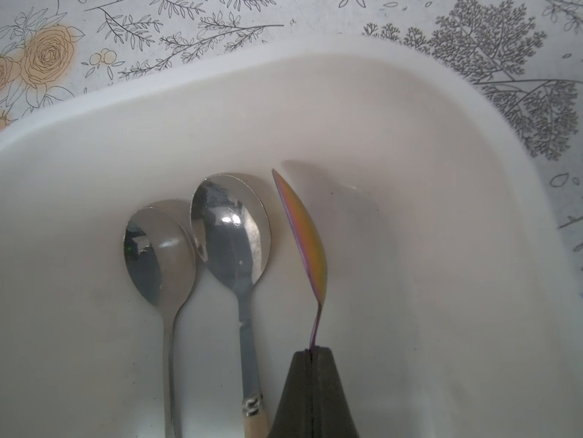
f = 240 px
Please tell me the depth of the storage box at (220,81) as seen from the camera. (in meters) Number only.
0.142
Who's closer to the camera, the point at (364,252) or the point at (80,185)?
point at (364,252)
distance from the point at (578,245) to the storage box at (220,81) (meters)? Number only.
0.186
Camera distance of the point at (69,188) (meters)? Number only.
0.150
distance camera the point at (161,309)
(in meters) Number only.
0.111
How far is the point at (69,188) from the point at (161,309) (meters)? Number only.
0.096
